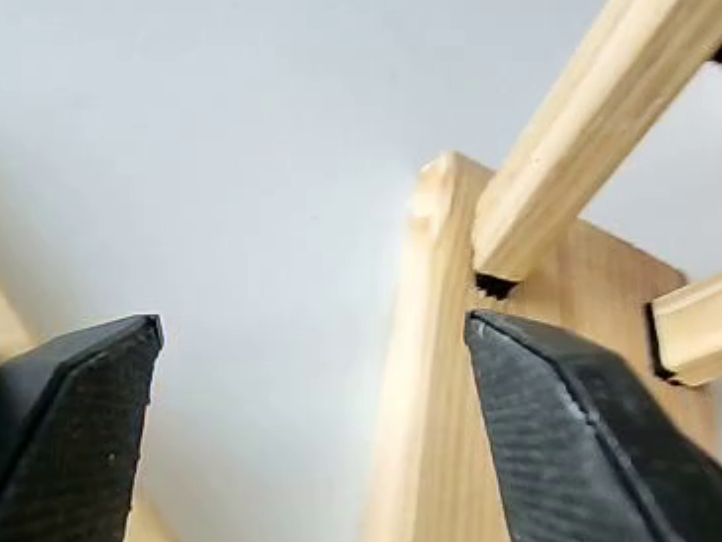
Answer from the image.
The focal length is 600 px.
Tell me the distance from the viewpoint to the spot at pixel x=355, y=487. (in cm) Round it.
I'd say 19 cm.

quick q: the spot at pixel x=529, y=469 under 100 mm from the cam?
yep

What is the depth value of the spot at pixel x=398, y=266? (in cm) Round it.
Close to 24 cm.

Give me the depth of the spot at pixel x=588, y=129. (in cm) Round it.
18 cm or so.

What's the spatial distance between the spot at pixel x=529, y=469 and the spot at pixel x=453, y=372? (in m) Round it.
About 0.12 m.

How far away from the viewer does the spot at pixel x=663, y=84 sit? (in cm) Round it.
The camera is 17 cm from the spot at pixel x=663, y=84.

